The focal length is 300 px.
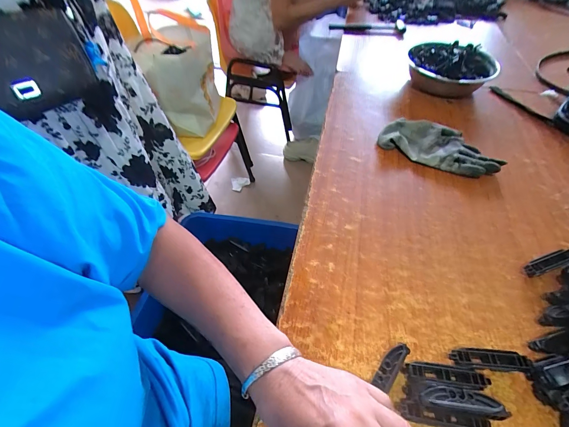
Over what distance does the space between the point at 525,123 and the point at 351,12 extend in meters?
0.892

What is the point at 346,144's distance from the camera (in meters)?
0.566

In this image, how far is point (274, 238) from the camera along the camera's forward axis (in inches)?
33.64

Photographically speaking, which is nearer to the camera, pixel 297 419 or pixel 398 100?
pixel 297 419

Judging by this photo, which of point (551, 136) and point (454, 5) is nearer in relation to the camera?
point (551, 136)

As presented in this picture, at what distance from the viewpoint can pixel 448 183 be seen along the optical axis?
1.662ft

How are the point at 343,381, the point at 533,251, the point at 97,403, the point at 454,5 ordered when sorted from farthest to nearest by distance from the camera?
the point at 454,5, the point at 533,251, the point at 343,381, the point at 97,403

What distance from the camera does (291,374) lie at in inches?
10.14

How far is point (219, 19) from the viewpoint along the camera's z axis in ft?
4.189

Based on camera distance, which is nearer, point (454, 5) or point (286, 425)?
point (286, 425)

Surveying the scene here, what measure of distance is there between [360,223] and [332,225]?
0.043 meters

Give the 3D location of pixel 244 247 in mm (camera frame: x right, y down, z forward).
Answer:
(-121, 100, 879)

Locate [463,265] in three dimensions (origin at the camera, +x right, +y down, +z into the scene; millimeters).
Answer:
(243, 71, 402)

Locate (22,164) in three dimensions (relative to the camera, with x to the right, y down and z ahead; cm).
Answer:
(-17.0, -3.2, 19.2)

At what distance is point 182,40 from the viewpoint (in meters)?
0.772

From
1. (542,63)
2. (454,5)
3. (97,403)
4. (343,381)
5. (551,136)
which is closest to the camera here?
(97,403)

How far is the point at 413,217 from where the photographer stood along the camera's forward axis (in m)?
0.453

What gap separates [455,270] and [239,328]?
0.298 metres

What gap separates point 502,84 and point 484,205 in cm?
44.5

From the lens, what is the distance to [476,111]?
65.8 centimetres

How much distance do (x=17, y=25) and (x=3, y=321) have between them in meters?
0.392

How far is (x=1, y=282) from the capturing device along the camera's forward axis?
173 millimetres

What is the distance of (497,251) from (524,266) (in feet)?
0.112
